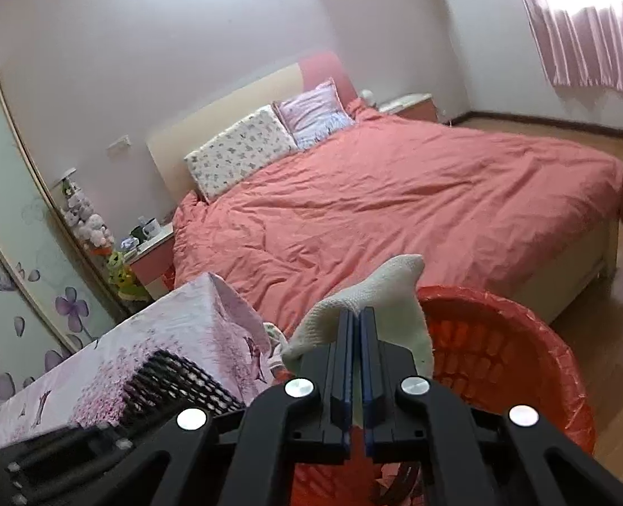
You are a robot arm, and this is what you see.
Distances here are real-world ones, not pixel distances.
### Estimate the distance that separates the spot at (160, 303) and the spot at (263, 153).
Approx. 1.68 metres.

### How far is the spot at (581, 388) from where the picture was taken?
Approx. 0.17 metres.

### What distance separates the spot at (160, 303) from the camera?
Approx. 0.56 metres.

